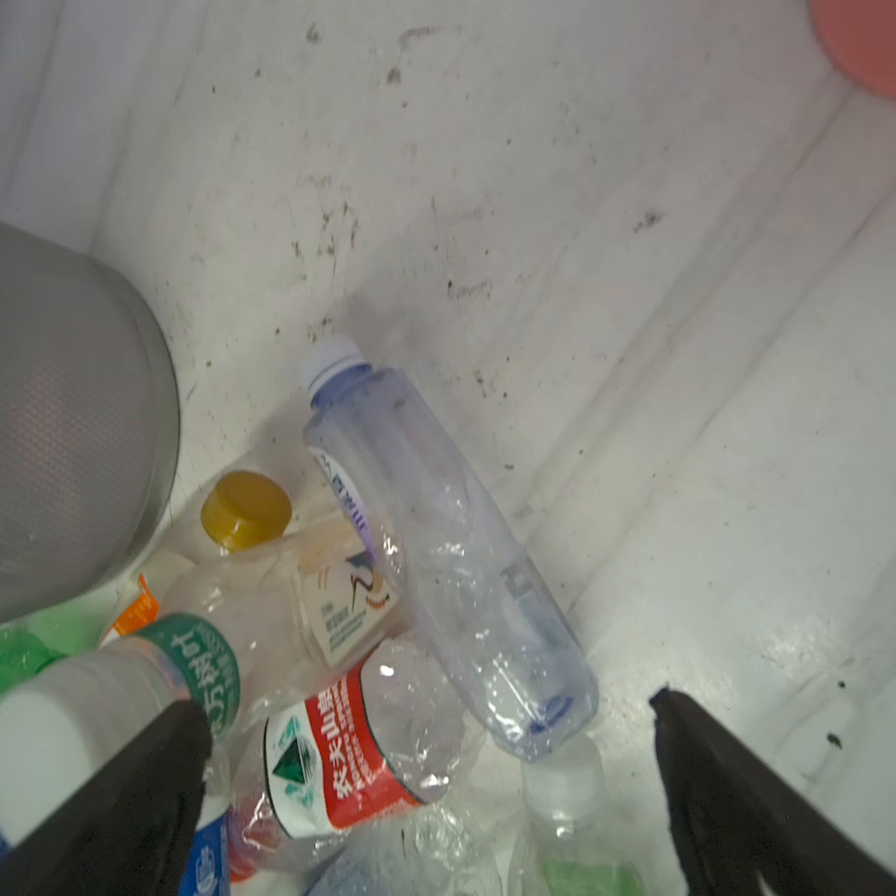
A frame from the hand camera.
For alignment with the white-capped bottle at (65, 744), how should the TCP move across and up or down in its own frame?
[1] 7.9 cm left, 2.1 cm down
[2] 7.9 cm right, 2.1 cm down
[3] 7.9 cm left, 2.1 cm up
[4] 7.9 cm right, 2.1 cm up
[1]
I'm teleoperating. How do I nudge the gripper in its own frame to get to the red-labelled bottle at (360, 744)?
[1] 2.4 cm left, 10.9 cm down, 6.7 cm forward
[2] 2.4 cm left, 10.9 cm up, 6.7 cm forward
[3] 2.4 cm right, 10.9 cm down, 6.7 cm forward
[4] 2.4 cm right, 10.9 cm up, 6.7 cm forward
[1]
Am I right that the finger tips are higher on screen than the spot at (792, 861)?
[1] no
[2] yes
[2]
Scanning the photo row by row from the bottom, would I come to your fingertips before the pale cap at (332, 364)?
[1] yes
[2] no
[1]
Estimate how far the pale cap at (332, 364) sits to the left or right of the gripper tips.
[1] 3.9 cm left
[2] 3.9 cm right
[1]
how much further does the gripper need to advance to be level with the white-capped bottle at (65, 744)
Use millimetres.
10 mm
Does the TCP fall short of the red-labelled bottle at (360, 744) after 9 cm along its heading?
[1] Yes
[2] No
[2]
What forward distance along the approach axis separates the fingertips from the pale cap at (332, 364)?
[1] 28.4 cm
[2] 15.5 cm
[2]
